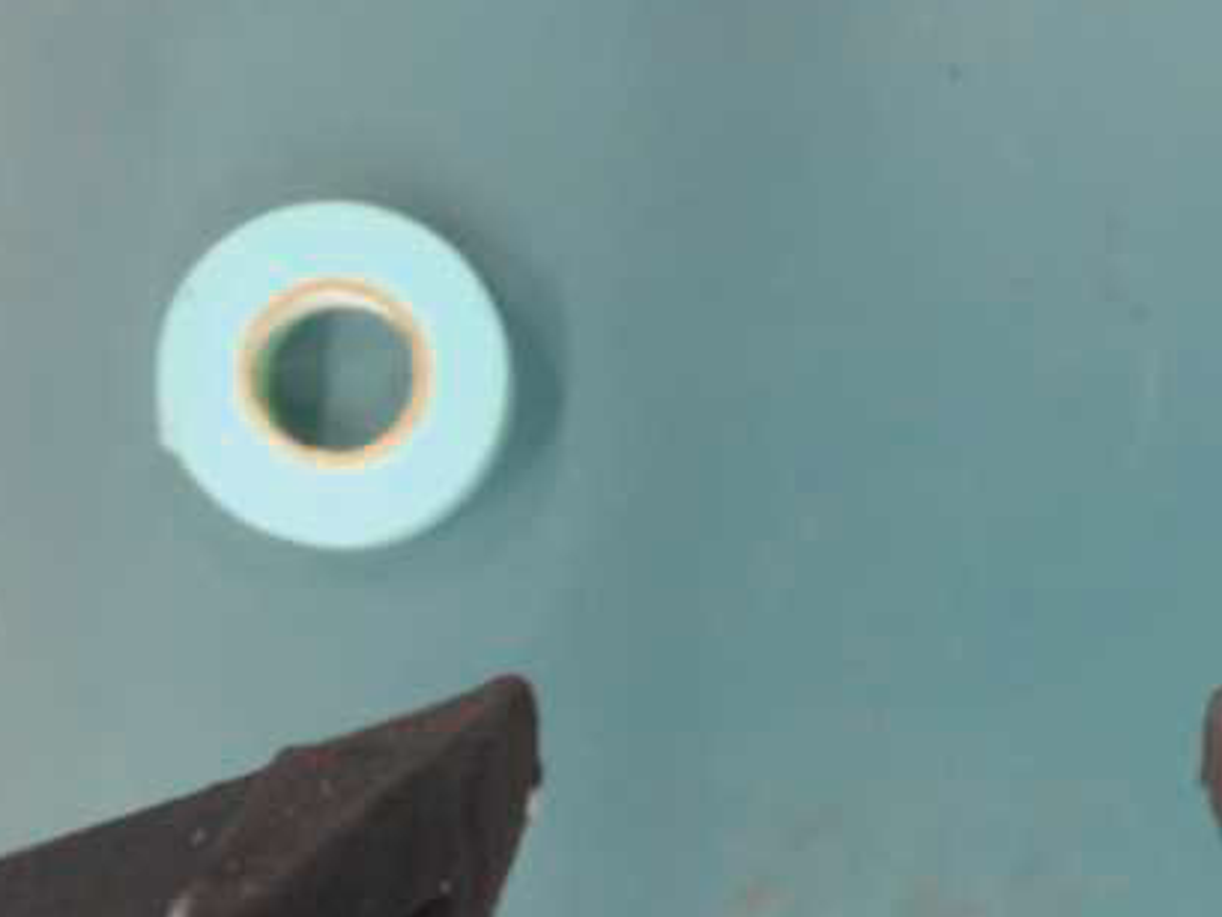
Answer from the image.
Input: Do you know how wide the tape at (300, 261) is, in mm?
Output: 54
